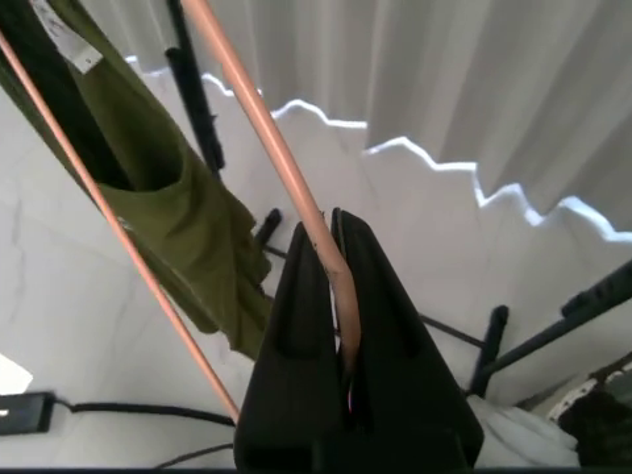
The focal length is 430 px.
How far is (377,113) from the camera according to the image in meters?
1.361

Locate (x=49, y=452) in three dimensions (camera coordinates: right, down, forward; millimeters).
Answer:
(-679, 549, 1032)

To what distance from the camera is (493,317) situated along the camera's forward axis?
3.881 feet

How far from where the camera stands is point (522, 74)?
1078mm

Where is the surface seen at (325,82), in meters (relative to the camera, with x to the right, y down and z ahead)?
(0.032, -0.505, 1.385)

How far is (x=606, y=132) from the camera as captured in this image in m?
1.062

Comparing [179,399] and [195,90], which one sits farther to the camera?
[179,399]

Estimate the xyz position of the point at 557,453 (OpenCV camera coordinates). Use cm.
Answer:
(35.7, 32.0, 63.7)

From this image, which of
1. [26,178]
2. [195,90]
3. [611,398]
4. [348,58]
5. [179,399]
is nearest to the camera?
[195,90]

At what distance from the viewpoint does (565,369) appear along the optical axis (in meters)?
1.129

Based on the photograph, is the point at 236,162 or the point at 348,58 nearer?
the point at 348,58

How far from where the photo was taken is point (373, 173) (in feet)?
4.726

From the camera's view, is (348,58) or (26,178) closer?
(348,58)

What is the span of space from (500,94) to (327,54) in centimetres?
51.0

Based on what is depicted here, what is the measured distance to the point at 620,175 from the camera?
1.185 metres

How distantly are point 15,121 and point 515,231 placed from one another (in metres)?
1.865

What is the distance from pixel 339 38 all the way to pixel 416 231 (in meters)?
0.617

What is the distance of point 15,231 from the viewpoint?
1362 mm

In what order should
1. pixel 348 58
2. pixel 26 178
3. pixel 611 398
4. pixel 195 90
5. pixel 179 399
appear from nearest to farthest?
pixel 195 90 < pixel 611 398 < pixel 179 399 < pixel 348 58 < pixel 26 178

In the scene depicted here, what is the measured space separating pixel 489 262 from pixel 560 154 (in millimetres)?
353

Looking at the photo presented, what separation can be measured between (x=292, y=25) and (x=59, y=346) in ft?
3.823

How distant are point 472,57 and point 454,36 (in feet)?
0.227

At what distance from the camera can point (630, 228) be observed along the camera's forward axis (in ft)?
4.226
